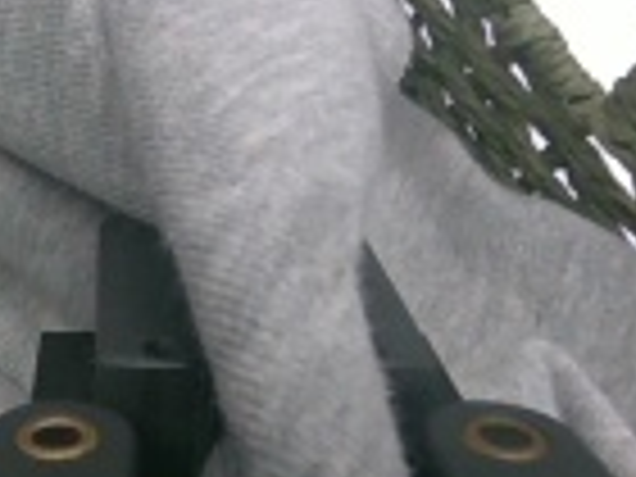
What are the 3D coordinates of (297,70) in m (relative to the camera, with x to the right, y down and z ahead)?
(-0.002, -0.015, 0.089)

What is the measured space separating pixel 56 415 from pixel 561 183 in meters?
0.132

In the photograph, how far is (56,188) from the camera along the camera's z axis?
0.106m

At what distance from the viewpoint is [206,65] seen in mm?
86

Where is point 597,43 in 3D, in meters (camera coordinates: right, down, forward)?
(0.071, -0.051, 0.274)

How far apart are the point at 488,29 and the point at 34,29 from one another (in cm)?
12.1

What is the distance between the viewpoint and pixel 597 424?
4.60 inches

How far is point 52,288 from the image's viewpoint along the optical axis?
0.357 ft

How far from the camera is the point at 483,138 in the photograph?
0.206m

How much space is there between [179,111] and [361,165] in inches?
0.64

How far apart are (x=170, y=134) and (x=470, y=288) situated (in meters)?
0.064

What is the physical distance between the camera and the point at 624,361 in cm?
13.5

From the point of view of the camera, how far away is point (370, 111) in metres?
0.091

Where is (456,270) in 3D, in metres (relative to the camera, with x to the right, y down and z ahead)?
(0.018, 0.004, 0.139)

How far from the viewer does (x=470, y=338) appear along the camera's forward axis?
0.131 meters

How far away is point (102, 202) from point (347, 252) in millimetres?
35

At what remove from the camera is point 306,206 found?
0.082 metres
